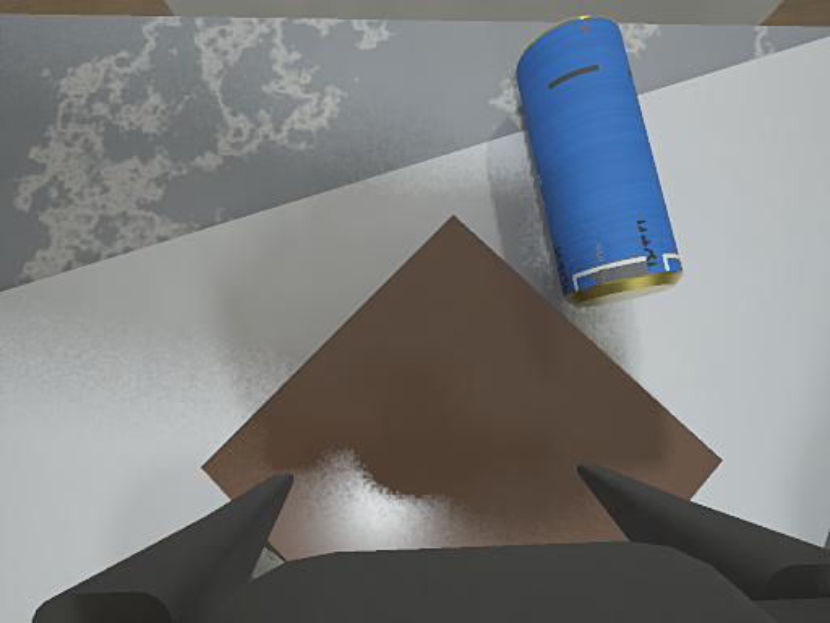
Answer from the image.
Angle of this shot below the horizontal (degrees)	81
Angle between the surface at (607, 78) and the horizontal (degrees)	6
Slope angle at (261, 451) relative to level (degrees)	0
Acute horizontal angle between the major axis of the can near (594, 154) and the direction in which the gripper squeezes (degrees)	82
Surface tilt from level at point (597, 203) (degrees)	30
